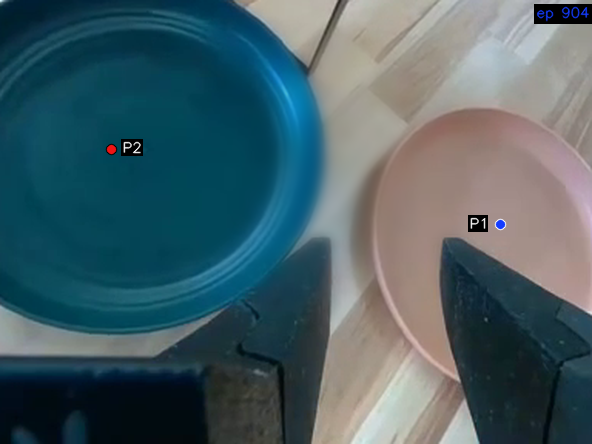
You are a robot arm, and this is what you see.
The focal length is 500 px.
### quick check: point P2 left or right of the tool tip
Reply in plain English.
Point P2 is positioned to the gripper's left.

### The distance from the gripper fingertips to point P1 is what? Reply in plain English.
The Euclidean distance from the gripper fingertips to point P1 is 25.7 cm.

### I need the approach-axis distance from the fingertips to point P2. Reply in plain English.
The approach depth from the fingertips to point P2 is about 16.6 cm.

